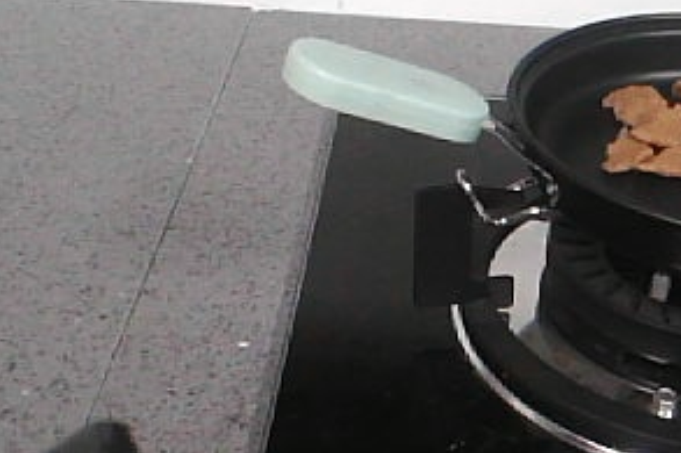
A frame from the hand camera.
### Length of the pale green handle at (349, 80) (longest side)? Give it in mm. Answer in JSON.
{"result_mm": 64}

### How far into the scene is the pale green handle at (349, 80), counting from the camera? Give it in mm. Answer in JSON.
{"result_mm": 330}

### What's the z-distance of the black frying pan at (663, 224) from the camera? Give it in mm. Answer in JSON.
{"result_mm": 331}

